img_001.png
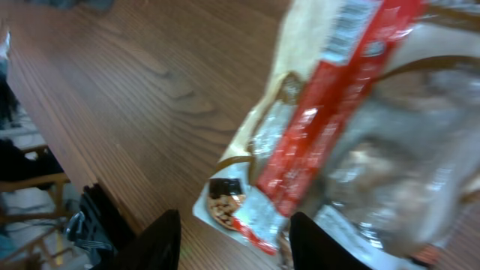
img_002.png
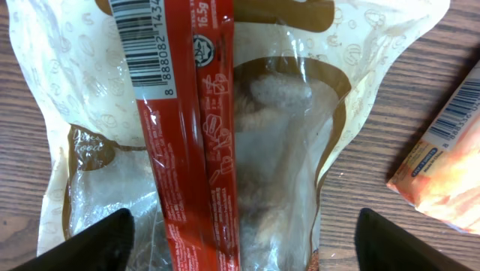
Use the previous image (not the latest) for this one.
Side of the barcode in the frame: right.
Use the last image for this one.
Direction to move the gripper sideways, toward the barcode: left.
